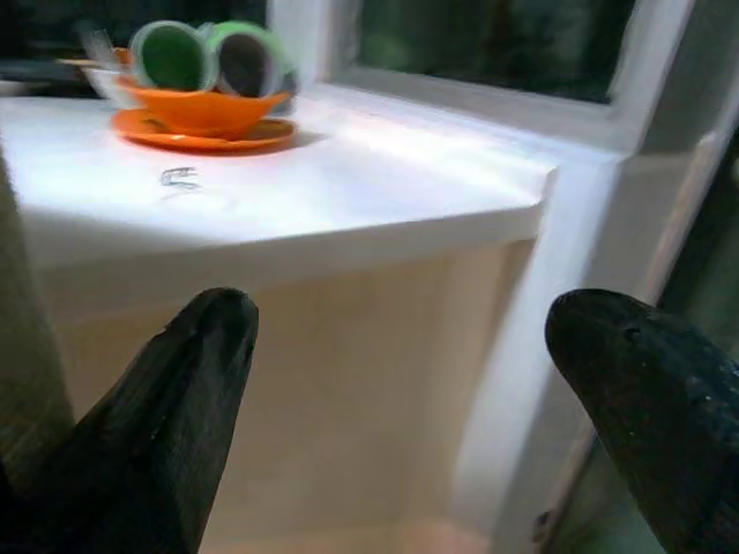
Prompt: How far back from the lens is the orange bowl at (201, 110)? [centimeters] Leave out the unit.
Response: 50.2

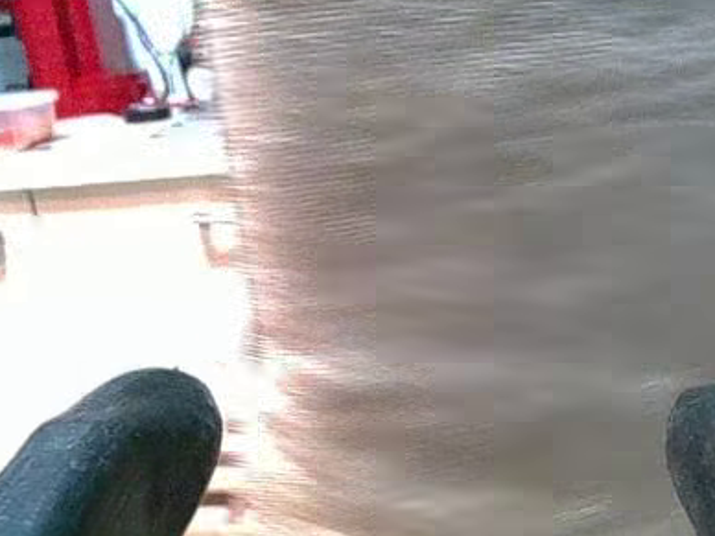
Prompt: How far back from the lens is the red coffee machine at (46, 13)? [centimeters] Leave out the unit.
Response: 101.4

